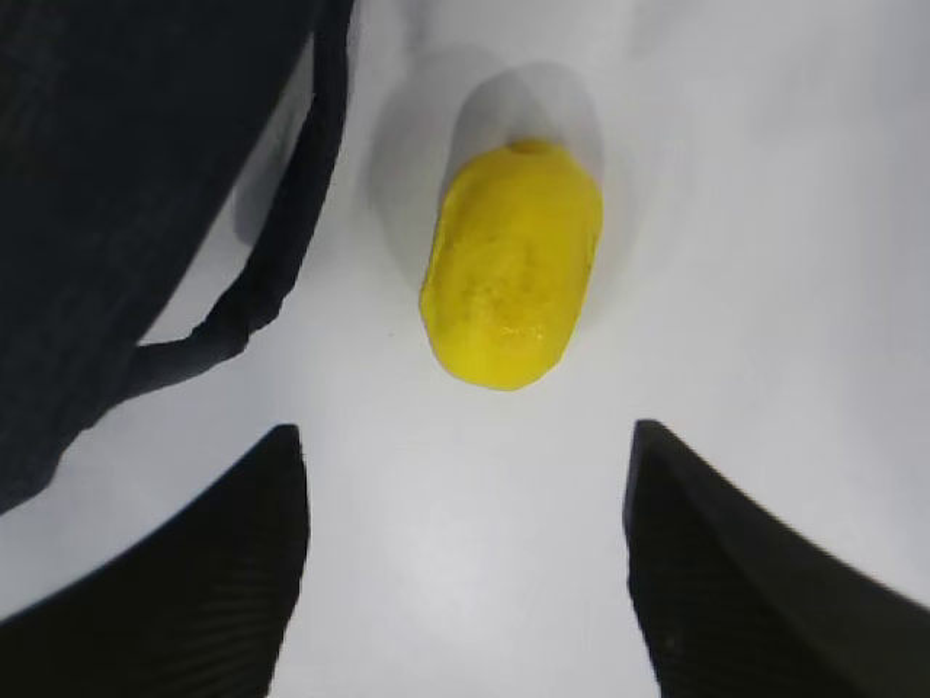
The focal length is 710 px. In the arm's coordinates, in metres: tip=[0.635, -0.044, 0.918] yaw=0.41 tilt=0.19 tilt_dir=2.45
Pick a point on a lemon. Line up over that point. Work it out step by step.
Lemon: at (513, 262)
Going straight down, the gripper lands at: (481, 339)
Error right in the image ~ 0.010 m
Error up in the image ~ 0.022 m
Image right, in the arm's axes = (cos(yaw), sin(yaw)) = (cos(0.41), sin(0.41)) = (0.917, 0.399)
Image up, in the arm's axes = (-sin(yaw), cos(yaw)) = (-0.399, 0.917)
Move = error right * image right + error up * image up = 0.010 * (0.917, 0.399) + 0.022 * (-0.399, 0.917) = (0.000, 0.024) m
New position = tip + move = (0.635, -0.044) + (0.000, 0.024) = (0.635, -0.020) m
Length of the move = sqrt(0.000**2 + 0.024**2) = 0.024 m
Lined up to begin with (within 0.02 m)? 0.024 >= 0.02, so no
